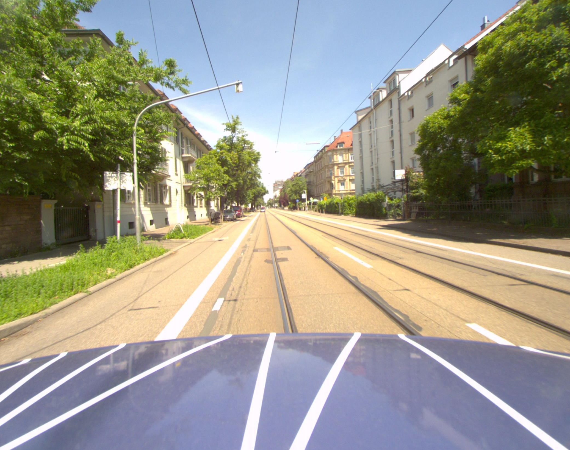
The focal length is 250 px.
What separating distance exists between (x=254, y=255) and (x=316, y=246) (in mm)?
2448

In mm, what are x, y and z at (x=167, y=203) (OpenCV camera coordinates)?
(-10819, -2008, 22310)

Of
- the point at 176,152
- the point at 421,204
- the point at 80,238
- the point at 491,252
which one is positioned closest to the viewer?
the point at 491,252

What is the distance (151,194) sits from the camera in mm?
19241

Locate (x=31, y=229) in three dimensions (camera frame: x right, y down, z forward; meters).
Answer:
(-9.53, 0.17, 8.94)

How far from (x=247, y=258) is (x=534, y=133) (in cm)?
1089

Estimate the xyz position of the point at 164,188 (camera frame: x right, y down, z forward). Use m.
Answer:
(-11.03, -3.33, 22.15)

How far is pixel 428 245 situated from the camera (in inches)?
377

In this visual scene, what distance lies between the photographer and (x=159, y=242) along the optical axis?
12.9m

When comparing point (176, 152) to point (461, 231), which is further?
point (176, 152)

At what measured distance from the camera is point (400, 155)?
30972mm

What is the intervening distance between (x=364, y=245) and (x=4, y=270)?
1178 cm

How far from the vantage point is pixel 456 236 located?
463 inches

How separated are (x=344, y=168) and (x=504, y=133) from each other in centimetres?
5591

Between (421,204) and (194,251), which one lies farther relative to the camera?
(421,204)

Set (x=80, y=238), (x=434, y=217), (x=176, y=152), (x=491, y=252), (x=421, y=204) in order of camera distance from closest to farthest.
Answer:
1. (x=491, y=252)
2. (x=80, y=238)
3. (x=434, y=217)
4. (x=421, y=204)
5. (x=176, y=152)

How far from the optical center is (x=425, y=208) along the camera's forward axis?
20.3 m

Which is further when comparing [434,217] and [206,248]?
[434,217]

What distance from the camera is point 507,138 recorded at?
9232mm

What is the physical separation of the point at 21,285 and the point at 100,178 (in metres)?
6.51

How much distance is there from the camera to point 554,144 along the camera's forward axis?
8948 mm

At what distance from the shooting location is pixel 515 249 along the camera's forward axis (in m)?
8.86

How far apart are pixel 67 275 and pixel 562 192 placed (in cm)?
2104
